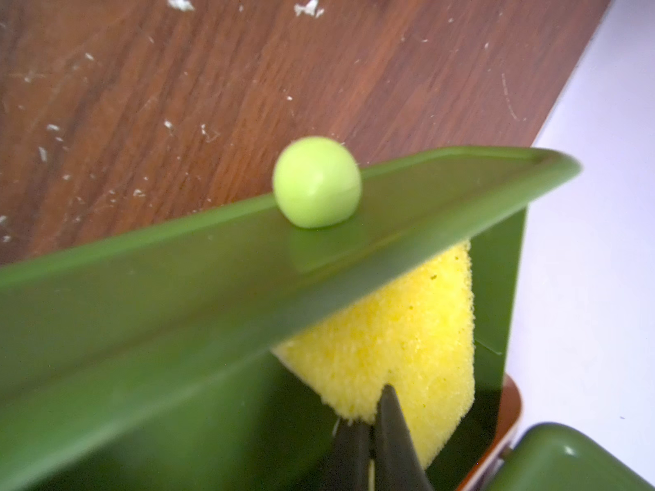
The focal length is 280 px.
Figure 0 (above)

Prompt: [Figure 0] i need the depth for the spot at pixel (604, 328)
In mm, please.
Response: 251

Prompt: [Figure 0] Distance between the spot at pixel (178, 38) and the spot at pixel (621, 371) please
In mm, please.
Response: 421

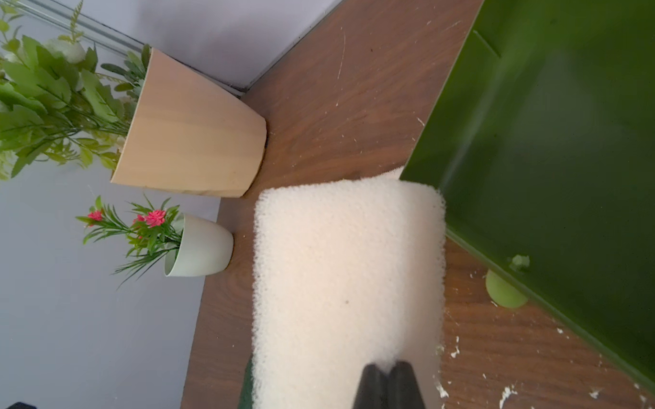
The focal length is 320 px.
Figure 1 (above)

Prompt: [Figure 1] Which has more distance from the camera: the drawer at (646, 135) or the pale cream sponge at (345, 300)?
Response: drawer

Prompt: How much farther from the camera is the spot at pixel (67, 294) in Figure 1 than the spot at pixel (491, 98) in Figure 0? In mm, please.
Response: 345

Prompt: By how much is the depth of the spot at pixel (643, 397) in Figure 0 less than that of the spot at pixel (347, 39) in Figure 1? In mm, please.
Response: 261

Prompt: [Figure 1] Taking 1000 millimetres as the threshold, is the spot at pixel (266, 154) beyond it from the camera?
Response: No

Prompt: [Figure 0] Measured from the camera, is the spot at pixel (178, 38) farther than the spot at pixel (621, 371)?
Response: No

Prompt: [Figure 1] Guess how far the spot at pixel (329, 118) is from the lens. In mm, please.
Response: 464

